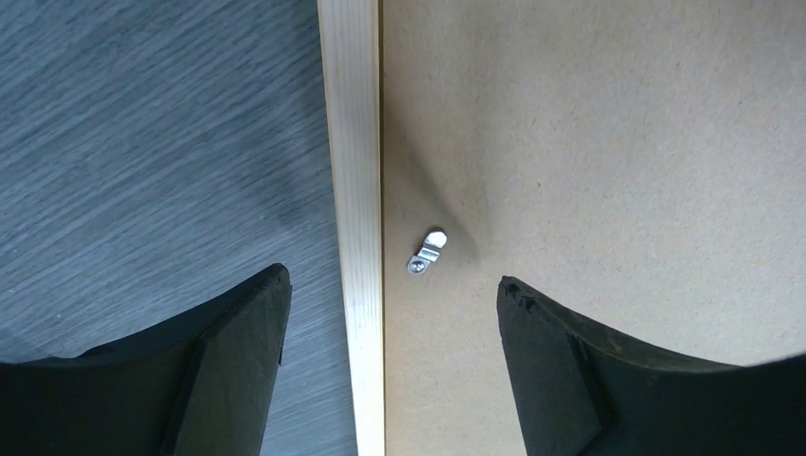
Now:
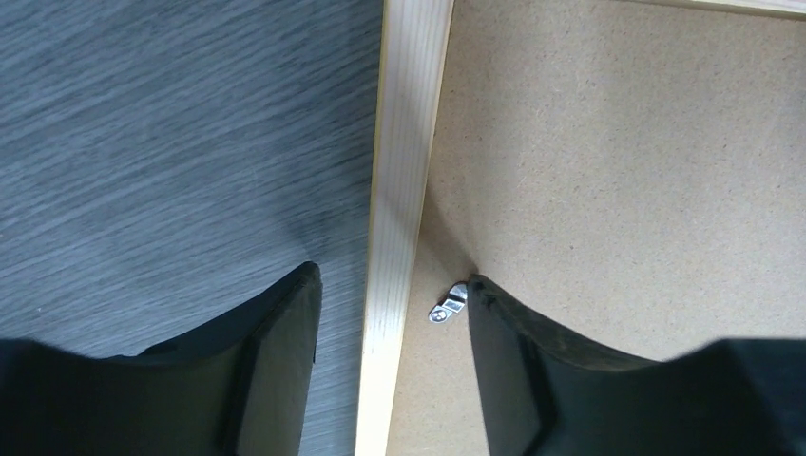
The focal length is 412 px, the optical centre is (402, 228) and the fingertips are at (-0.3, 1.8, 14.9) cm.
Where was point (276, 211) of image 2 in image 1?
[255, 203]
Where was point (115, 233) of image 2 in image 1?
[114, 238]
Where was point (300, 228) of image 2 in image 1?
[280, 217]
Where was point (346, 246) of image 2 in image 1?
[324, 230]
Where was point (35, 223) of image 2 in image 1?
[43, 237]
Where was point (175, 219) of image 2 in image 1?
[166, 220]
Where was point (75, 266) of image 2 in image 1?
[84, 272]
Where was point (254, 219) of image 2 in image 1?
[237, 213]
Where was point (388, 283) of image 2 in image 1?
[359, 261]
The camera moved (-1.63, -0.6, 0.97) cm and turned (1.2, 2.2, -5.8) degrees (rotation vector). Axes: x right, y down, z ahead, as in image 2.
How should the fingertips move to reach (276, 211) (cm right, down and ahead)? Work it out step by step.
Same point in image 1: (255, 203)
Lens distortion: small
Corrected for the turn = (255, 203) rotated by (-1.2, -2.2, 5.8) degrees = (240, 196)
Disparity in x = 240 - 276 = -36 px
Pixels from centre = 240 - 402 = -162 px
Depth = (focal length * move right - pixels from centre * move ahead) / disparity = (412 * (-1.63) - (-162) * 0.97) / (-36) = (-671.56 - (-157.14)) / (-36) = -514.42 / (-36) = 14.3 cm
Right of the camera = (x - centre x) * depth / focal length = (276 - 402) * 14.3 / 412 = -4.4 cm
Down from the camera = (y - centre y) * depth / focal length = (211 - 228) * 14.3 / 412 = -0.6 cm
Offset = (right, down, depth) - fingertips = (-4.4, -0.6, 14.3) - (-0.3, 1.8, 14.9) = (-4.1, -2.4, -0.6) cm
Between the fingers? no
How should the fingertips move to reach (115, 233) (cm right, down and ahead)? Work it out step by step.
Same point in image 1: (114, 238)
Lens distortion: small
Corrected for the turn = (114, 238) rotated by (-1.2, -2.2, 5.8) degrees = (90, 216)
Disparity in x = 90 - 115 = -25 px
Pixels from centre = 90 - 402 = -312 px
Depth = (focal length * move right - pixels from centre * move ahead) / disparity = (412 * (-1.63) - (-312) * 0.97) / (-25) = (-671.56 - (-302.64)) / (-25) = -368.92 / (-25) = 14.8 cm
Right of the camera: about -10.5 cm
Down from the camera: about 0.2 cm
Offset = (right, down, depth) - fingertips = (-10.5, 0.2, 14.8) - (-0.3, 1.8, 14.9) = (-10.2, -1.6, -0.1) cm
Between the fingers? no
